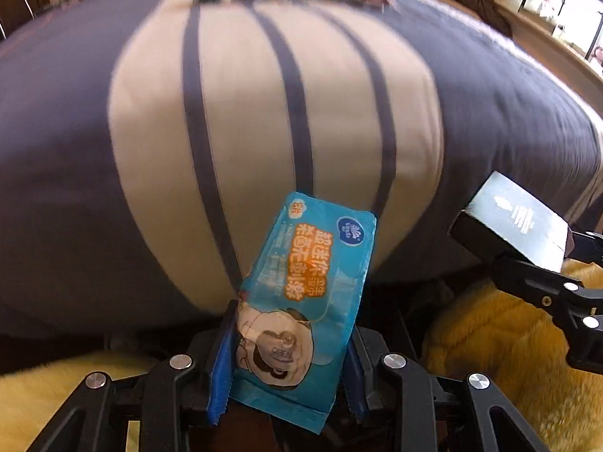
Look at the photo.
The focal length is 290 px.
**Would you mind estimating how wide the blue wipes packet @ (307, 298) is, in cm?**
~3.9 cm

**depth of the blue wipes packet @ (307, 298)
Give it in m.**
~0.096 m

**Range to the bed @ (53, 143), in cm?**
~11.4 cm

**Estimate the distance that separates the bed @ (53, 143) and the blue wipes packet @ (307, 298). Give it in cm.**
~15.4 cm

